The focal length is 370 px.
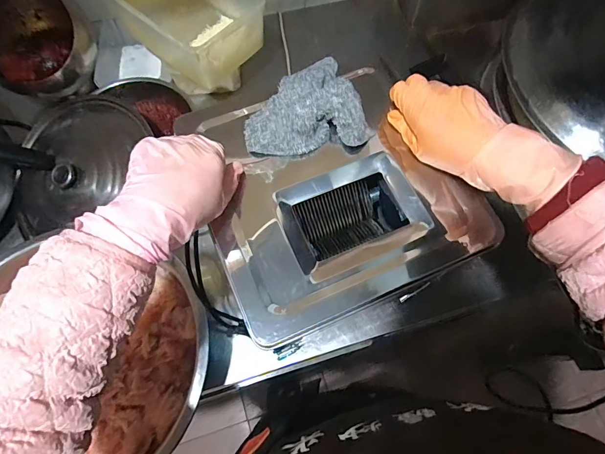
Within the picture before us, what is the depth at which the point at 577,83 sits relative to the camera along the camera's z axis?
0.70m

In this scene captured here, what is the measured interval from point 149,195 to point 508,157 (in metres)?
0.31

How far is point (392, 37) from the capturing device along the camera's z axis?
1075 mm

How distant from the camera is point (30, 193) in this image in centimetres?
69.3

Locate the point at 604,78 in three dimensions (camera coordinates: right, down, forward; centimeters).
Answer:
(56.1, -27.6, 68.8)

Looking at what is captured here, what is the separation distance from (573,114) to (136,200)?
2.505ft

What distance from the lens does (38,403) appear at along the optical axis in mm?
234

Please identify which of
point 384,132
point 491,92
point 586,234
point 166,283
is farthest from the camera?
point 491,92

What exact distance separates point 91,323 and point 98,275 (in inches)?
1.26

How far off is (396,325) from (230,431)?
3.592 feet

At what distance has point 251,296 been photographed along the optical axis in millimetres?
350

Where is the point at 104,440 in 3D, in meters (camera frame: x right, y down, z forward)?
(-0.253, 0.274, 0.475)

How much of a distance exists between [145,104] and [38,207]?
287mm

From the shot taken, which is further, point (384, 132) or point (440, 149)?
point (384, 132)

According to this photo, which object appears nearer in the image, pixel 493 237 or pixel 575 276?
pixel 575 276

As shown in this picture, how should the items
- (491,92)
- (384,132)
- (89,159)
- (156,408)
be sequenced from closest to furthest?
(384,132) → (156,408) → (89,159) → (491,92)

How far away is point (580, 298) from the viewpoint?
0.32 m

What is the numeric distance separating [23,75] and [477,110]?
0.87 m

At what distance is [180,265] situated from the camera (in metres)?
0.55

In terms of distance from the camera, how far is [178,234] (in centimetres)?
29.7

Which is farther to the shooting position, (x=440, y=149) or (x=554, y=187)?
(x=440, y=149)

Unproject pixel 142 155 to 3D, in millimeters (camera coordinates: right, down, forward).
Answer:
(-137, -61, 317)

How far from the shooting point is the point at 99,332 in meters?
0.25
